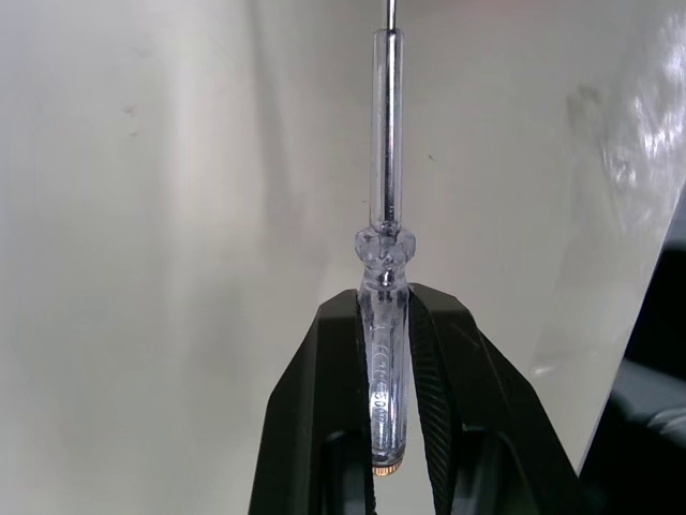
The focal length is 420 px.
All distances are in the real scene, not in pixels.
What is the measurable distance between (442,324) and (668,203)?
0.097 metres

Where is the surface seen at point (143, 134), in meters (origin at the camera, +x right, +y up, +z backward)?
(-0.059, 0.036, -0.122)

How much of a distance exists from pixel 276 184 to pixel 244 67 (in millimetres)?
33

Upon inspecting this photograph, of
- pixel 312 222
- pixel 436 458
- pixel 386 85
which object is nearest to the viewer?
pixel 436 458

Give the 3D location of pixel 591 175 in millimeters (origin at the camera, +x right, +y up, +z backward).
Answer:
(72, 25, -124)

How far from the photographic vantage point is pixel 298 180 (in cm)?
12.3

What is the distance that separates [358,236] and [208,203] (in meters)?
0.054

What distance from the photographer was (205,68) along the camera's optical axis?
0.383 ft

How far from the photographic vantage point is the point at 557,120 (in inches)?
4.67

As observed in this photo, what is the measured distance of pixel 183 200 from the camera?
4.98 inches

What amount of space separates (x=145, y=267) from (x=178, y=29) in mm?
70

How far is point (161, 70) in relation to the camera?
0.117m

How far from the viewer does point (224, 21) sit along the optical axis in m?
0.114

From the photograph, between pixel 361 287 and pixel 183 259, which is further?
pixel 183 259

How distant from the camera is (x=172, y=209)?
0.418ft

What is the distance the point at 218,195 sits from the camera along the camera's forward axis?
126 millimetres

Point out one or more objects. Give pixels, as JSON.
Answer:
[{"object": "clear screwdriver", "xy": [387, 162]}]

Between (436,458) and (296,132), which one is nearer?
(436,458)
